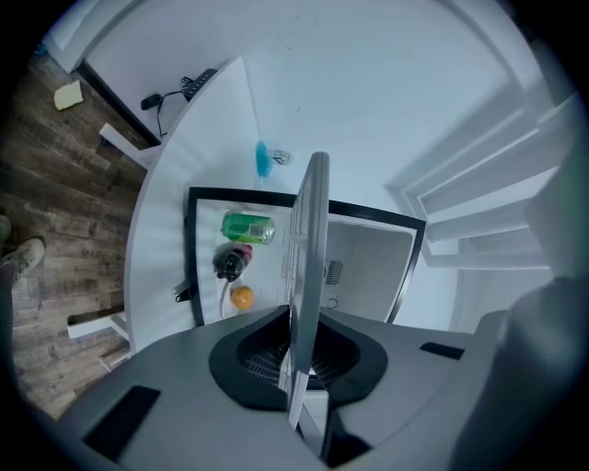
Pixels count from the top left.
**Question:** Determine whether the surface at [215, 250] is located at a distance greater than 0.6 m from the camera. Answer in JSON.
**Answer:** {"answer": false}

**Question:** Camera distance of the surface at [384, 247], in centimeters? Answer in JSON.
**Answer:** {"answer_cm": 30.2}

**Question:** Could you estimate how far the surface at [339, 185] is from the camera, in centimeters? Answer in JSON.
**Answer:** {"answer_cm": 87.4}

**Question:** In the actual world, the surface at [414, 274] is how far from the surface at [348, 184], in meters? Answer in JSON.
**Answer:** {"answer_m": 0.760}

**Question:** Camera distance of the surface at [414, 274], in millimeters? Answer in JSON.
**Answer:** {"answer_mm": 746}

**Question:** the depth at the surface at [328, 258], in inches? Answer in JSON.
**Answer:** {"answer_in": 17.6}

